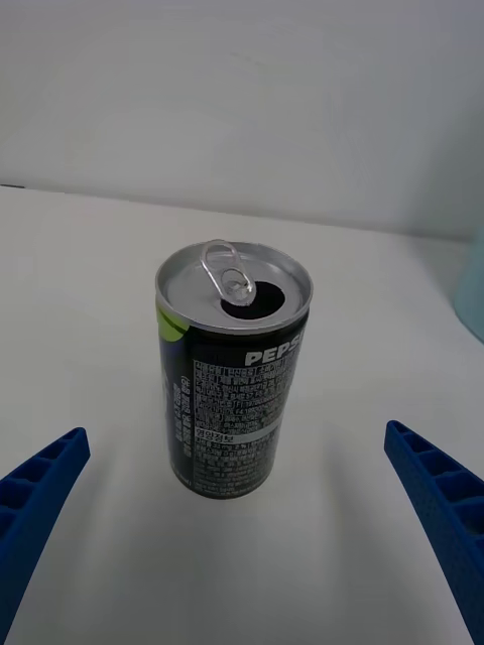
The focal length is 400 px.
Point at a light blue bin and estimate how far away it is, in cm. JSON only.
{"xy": [469, 298], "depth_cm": 29.2}
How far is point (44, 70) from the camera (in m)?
0.356
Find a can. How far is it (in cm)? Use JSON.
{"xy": [231, 339], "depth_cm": 11.5}
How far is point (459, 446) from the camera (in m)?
0.212
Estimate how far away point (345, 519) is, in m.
0.176
